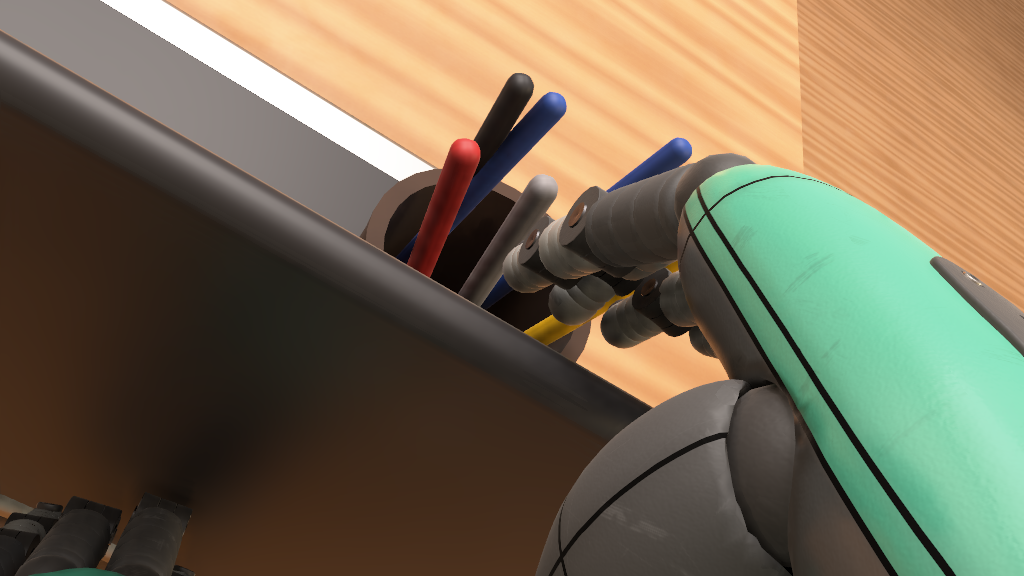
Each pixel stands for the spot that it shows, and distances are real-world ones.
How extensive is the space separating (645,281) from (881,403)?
14.1 centimetres

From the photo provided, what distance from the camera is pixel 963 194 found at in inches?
107.77

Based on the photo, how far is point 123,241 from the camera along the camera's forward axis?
167mm

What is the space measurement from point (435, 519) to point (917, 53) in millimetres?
3463

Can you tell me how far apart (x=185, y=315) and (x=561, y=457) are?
90 millimetres

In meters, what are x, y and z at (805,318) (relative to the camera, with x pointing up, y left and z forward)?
(-0.004, -0.035, 0.098)

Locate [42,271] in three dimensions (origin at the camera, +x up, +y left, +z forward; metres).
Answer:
(0.004, 0.106, 0.184)

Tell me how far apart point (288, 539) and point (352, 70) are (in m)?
0.377

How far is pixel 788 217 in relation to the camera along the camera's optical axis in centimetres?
11.4

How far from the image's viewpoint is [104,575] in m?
0.208

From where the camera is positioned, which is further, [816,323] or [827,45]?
[827,45]

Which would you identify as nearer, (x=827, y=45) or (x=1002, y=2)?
(x=827, y=45)

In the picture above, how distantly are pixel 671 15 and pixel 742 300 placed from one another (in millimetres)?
776

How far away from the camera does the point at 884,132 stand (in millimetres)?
2666

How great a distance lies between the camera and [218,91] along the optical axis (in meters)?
0.474

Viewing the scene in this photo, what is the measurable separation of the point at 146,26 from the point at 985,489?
0.506m

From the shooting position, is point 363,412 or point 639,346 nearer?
point 363,412

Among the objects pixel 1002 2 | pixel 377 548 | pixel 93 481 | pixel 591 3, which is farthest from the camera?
pixel 1002 2

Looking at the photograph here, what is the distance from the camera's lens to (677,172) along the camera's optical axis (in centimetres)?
15.0

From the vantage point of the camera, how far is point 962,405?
80mm

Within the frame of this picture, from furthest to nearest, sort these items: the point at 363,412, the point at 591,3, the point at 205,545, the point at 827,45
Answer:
the point at 827,45, the point at 591,3, the point at 205,545, the point at 363,412

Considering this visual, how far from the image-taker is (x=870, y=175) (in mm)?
2474

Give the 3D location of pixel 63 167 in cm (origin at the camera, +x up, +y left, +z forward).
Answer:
(2.3, 8.5, 15.3)
